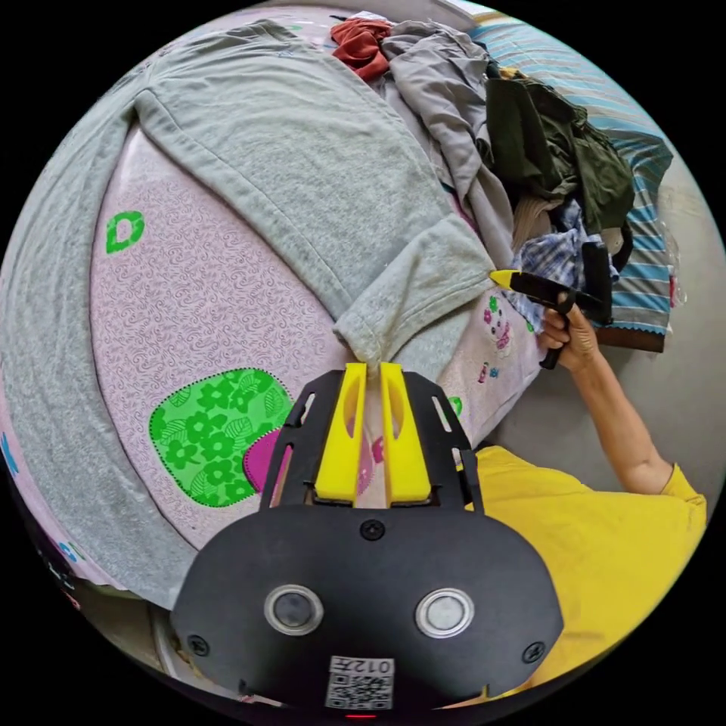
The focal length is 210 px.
How far does the spot at (449, 499) lie from the point of view of this shot? A rough figure will do. around 6 cm
Looking at this photo, what's the depth of the spot at (401, 497)? A rough figure will do. around 6 cm
What's the camera depth reading for the spot at (442, 497)? A rough figure will do. around 6 cm
What depth would a depth sensor at the camera report for the spot at (310, 428)? A rough figure will do. around 8 cm
Can you tell if the spot at (305, 482) is more than 2.8 cm away from the camera? Return a boolean. true
Tell me the distance from the camera to the spot at (441, 495). A rough figure will do. around 6 cm
Find the depth of the spot at (308, 466). A rough figure will do. around 7 cm
